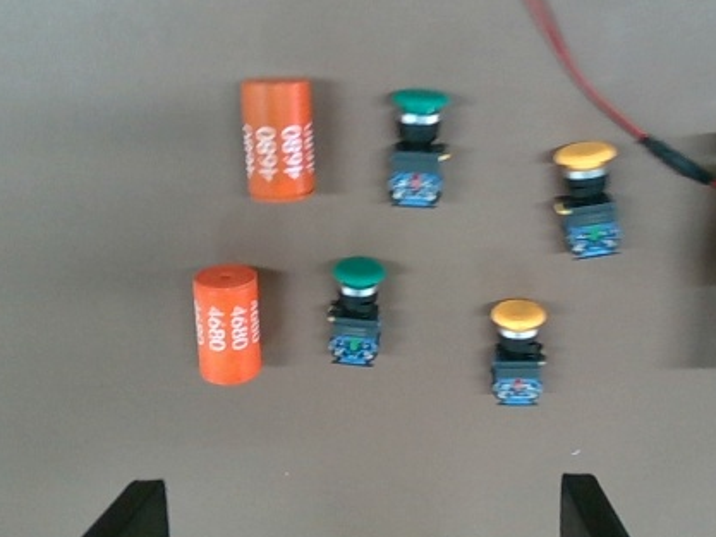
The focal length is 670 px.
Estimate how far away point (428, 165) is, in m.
0.454
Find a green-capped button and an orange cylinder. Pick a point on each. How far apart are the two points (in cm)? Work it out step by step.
Green-capped button: pixel (358, 271), depth ≈ 48.6 cm
Orange cylinder: pixel (277, 105), depth ≈ 43.5 cm
Difference in the image plane ≈ 12.2 cm
Depth difference = 48.6 − 43.5 = 5.1 cm
Straight-line distance = √(difference in the image plane² + depth difference²) = √(12.2² + 5.1²) = 13.2 cm
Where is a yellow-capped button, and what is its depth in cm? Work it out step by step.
Pixel: (514, 314)
Edge pixels: (491, 315), (546, 315)
Apparent span = 546 − 491 = 55 px
Real span ≈ 4.1 cm
Depth = focal length × real span / apparent span = 670 × 4.1 / 55 = 49.9 cm
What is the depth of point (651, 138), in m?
0.471
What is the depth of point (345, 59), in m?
0.460
